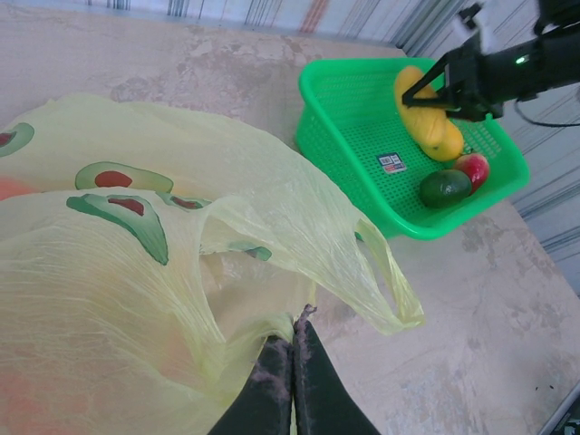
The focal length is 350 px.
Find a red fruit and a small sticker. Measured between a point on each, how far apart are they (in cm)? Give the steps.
Red fruit: at (474, 163), depth ≈ 56.8 cm
Small sticker: at (390, 160), depth ≈ 56.9 cm
Difference in the image plane ≈ 13.7 cm
Depth difference = 56.9 - 56.8 = 0.1 cm
Straight-line distance = sqrt(difference in the image plane^2 + depth difference^2) = sqrt(13.7^2 + 0.1^2) = 13.7 cm
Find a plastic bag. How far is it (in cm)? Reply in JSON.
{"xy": [146, 289], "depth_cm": 13.8}
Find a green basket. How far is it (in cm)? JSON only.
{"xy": [351, 124], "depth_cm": 57.2}
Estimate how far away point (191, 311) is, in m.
0.141
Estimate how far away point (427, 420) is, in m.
0.379
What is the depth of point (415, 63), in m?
0.569
